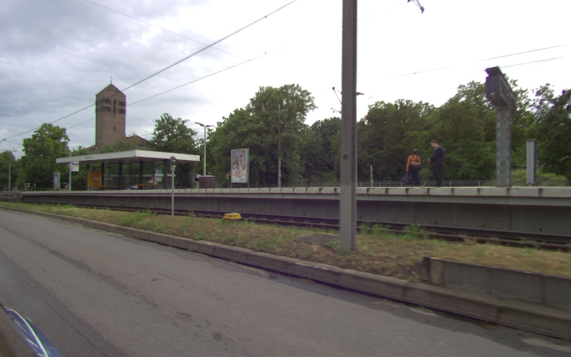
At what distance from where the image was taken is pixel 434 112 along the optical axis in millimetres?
76065

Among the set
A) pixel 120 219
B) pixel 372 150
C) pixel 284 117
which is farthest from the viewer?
pixel 372 150

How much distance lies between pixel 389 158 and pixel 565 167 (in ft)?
91.0

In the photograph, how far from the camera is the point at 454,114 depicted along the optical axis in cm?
4728

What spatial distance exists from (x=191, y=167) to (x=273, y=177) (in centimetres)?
2402

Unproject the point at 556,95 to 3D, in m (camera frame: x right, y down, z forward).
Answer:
(22.74, -6.73, 26.54)

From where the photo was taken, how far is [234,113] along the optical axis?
149 ft

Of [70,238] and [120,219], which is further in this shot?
[120,219]

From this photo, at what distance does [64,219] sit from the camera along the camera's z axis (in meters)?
13.6

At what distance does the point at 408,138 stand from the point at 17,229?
169ft

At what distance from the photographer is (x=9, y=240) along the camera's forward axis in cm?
885

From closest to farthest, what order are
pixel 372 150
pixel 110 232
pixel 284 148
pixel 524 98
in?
pixel 110 232 < pixel 284 148 < pixel 372 150 < pixel 524 98

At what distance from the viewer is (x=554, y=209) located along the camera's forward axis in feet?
24.6

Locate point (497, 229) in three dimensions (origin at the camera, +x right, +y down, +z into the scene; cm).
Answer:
(549, 127, 821)

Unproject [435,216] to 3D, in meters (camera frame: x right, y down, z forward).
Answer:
(4.35, 1.07, 9.21)

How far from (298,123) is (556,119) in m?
29.9

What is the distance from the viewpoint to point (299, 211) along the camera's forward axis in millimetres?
12414

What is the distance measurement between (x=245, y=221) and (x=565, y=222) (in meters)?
8.15

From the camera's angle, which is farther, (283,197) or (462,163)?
(462,163)

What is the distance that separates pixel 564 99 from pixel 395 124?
91.2ft

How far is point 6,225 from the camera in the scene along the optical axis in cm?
1214

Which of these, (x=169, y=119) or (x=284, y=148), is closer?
(x=284, y=148)

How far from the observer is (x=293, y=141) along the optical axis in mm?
43004
